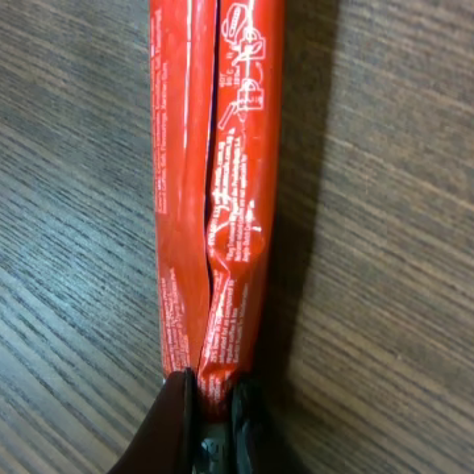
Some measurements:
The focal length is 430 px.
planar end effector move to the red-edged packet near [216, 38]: right by 0.0 centimetres, then up by 7.2 centimetres
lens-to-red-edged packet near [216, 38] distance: 7.7 centimetres
